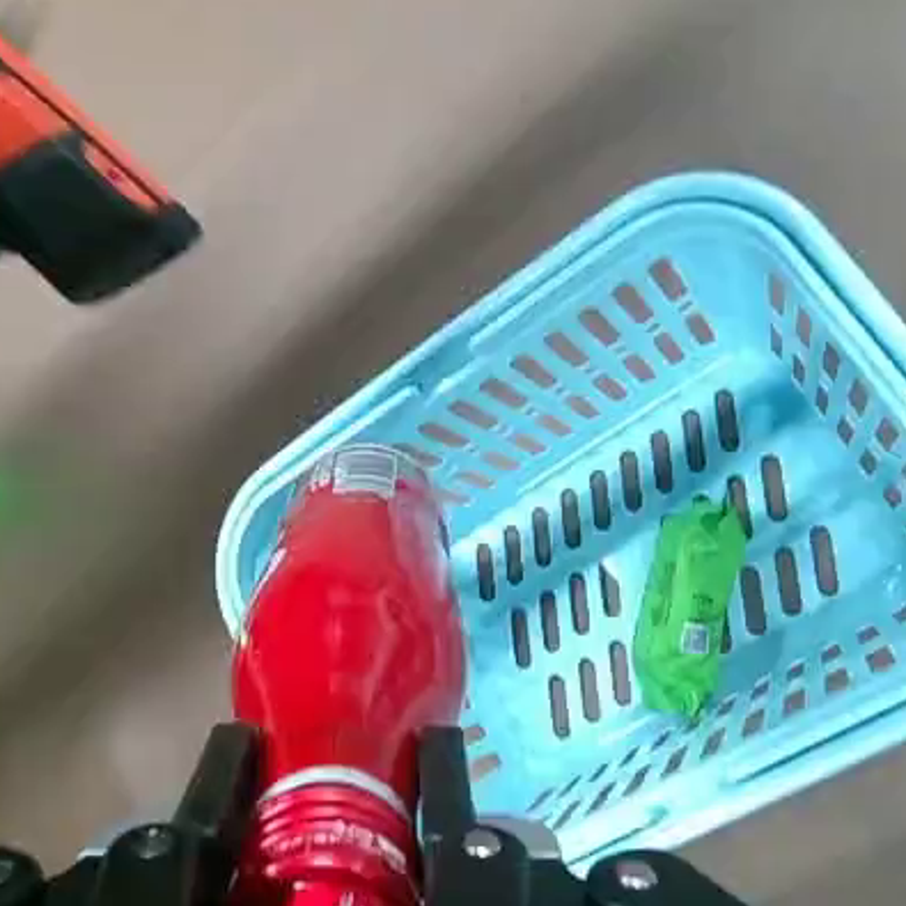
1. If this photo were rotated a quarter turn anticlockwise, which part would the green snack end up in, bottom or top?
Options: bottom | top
top
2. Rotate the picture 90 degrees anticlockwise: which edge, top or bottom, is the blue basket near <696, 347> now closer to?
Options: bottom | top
top
